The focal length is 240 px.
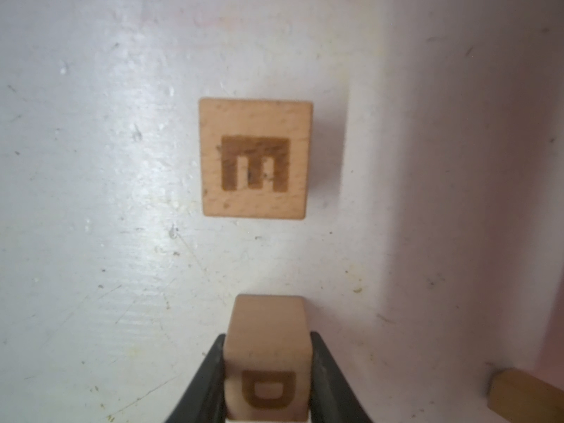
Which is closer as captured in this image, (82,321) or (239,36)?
(239,36)

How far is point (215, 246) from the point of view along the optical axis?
102 millimetres

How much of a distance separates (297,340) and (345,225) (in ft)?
0.15

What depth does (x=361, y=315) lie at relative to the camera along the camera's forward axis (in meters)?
0.11

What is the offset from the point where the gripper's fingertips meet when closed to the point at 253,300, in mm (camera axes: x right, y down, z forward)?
(-9, -15, 7)

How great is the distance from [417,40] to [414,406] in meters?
0.16

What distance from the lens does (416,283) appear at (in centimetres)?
10.9

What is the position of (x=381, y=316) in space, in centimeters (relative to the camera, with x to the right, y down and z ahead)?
(4.6, 4.5, 11.2)

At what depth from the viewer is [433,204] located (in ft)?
0.33

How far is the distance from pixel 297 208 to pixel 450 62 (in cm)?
7.9

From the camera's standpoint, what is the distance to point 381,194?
9.9cm

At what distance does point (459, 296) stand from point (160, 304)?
0.14m

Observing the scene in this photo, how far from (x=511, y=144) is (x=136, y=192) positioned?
0.15 m

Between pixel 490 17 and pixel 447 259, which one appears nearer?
pixel 490 17

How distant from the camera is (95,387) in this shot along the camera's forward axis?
0.381 feet

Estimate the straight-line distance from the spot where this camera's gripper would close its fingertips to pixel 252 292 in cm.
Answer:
2.2

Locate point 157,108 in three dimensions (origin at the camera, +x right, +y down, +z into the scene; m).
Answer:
(-0.048, -0.037, 0.088)

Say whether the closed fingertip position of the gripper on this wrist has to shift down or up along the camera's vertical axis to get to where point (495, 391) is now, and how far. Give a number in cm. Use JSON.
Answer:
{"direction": "down", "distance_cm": 2.9}

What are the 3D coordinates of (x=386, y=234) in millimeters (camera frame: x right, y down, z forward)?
(44, 9, 103)

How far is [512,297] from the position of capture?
0.11m

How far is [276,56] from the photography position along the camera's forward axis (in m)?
0.09

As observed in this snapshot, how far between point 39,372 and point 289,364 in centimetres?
13.3

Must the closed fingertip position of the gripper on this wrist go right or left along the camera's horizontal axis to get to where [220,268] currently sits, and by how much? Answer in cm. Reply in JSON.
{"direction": "left", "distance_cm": 2.4}

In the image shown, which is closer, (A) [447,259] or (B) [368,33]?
(B) [368,33]

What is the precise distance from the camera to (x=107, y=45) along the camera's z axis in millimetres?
82
